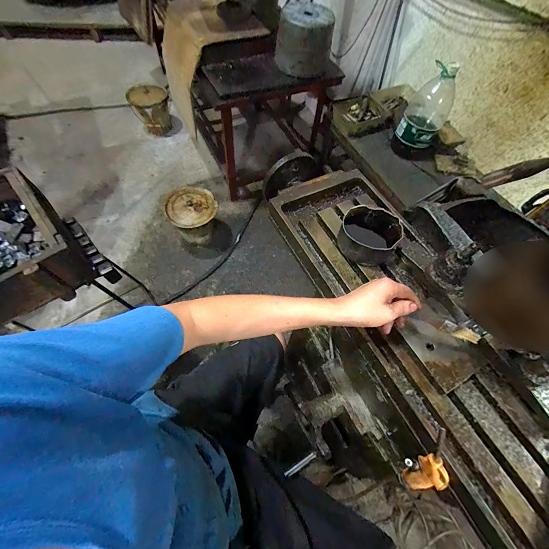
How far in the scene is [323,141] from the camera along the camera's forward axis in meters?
1.71

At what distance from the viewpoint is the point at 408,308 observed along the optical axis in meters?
0.39

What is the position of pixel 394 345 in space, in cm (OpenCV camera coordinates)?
(20.1, 11.8, 46.9)

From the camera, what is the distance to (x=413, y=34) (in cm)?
154.9

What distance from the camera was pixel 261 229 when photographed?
159.5 centimetres

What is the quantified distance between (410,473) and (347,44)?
214.2 cm

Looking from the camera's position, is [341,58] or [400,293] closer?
[400,293]

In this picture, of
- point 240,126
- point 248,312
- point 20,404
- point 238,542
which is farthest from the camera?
point 240,126

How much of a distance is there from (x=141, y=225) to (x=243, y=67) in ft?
3.21

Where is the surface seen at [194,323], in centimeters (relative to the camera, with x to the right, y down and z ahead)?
(-10.3, 6.2, 35.8)

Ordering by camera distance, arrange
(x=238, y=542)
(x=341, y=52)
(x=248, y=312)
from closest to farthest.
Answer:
1. (x=248, y=312)
2. (x=238, y=542)
3. (x=341, y=52)

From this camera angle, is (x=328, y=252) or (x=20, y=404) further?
(x=328, y=252)

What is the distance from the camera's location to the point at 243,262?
1.57 metres

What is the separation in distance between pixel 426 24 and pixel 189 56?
4.131 ft

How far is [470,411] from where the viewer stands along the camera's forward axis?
16.72 inches

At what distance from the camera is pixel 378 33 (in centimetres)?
166.6

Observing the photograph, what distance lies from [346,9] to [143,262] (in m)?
1.79

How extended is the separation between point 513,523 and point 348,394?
11.05 inches

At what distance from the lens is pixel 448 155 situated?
1353 millimetres

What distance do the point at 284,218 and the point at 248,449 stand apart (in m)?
0.47

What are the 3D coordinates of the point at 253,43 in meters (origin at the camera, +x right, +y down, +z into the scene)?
(-0.096, -1.058, 1.282)

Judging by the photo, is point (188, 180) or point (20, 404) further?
point (188, 180)

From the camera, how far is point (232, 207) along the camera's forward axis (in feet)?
5.78
